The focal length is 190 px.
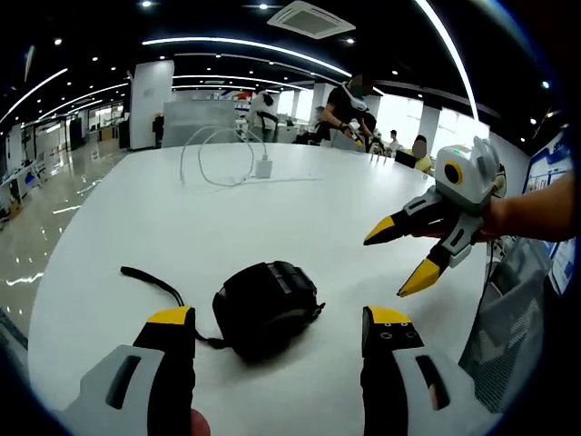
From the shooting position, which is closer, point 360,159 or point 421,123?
point 360,159

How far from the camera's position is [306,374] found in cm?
14.4

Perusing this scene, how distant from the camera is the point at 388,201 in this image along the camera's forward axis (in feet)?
1.90

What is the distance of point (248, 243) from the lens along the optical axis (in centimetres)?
30.4

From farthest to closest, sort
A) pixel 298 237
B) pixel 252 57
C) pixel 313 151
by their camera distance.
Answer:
pixel 252 57
pixel 313 151
pixel 298 237

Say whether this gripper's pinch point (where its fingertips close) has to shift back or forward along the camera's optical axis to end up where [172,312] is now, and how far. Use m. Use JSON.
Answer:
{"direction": "back", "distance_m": 0.028}

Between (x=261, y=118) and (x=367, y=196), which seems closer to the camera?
(x=367, y=196)

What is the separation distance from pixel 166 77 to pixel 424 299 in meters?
6.11

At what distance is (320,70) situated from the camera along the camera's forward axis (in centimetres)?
436.7

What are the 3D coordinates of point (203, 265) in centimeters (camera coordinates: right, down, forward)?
(-11.5, 6.3, 25.0)

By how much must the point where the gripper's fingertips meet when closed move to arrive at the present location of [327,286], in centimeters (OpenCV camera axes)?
(5.3, 3.1, 13.4)

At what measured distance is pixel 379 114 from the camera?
5084 mm

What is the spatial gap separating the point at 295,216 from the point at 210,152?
2.056 ft

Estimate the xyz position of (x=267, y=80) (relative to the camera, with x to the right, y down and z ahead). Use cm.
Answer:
(-62.8, -480.7, 529.6)

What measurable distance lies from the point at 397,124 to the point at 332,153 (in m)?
5.32

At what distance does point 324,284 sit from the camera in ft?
0.83

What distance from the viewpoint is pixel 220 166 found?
2.027ft

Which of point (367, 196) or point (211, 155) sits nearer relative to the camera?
point (367, 196)

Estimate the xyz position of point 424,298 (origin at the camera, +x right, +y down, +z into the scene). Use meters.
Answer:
(0.223, 0.125, 0.232)

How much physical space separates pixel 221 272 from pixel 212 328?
3.41 inches

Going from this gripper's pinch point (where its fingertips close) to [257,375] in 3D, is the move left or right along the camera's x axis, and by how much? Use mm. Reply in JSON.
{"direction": "left", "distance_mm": 30}

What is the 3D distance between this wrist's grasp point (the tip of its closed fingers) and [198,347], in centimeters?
11.5

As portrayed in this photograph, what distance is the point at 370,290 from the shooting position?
248 mm

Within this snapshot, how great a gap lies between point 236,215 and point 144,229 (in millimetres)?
186

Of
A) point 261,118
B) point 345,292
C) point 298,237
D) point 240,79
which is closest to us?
point 345,292

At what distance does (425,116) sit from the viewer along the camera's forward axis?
377.7 centimetres

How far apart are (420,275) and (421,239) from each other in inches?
12.40
